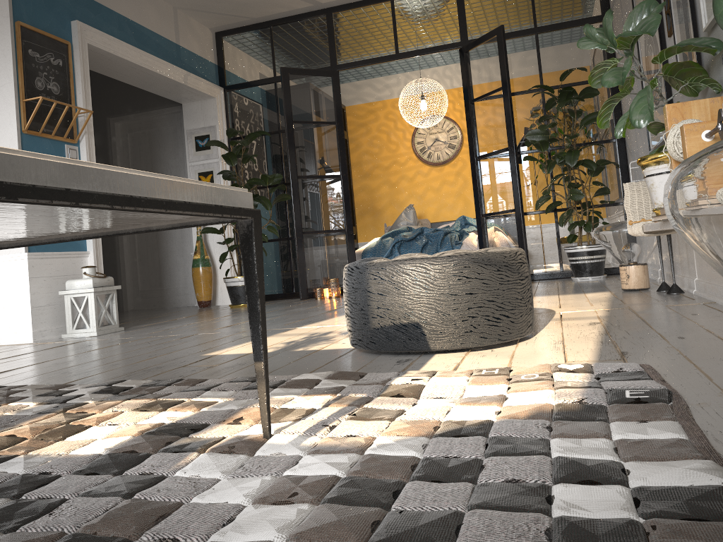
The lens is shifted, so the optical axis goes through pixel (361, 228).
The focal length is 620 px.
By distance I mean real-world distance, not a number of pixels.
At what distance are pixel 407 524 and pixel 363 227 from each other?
27.5 ft

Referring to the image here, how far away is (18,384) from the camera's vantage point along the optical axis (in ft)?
7.73

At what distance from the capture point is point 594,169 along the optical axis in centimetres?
519

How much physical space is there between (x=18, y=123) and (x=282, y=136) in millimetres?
2890

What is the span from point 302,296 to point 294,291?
1.73 feet

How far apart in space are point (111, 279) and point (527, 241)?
12.0 ft

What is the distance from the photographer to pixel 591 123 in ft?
17.5

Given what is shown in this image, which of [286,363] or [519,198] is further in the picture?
[519,198]

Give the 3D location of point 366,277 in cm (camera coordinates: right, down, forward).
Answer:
(2, 18, 224)

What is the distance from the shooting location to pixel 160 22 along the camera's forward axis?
5.91 m

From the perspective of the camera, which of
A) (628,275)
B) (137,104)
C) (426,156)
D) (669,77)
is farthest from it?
(426,156)

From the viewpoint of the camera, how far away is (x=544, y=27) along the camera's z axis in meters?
5.88

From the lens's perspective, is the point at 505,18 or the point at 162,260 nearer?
the point at 505,18

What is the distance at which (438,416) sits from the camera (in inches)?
49.2

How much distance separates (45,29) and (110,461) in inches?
167

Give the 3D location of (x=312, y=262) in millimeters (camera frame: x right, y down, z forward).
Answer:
(-484, 341, 6160)

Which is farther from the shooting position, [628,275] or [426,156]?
[426,156]

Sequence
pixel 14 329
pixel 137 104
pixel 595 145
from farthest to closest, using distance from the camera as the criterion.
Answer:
pixel 137 104 > pixel 595 145 > pixel 14 329

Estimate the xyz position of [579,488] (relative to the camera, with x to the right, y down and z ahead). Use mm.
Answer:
(295, 352, 846)

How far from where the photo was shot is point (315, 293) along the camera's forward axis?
6024mm

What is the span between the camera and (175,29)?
242 inches

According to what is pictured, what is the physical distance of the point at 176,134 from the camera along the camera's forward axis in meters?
7.30

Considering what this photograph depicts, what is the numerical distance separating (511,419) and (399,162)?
7.94m
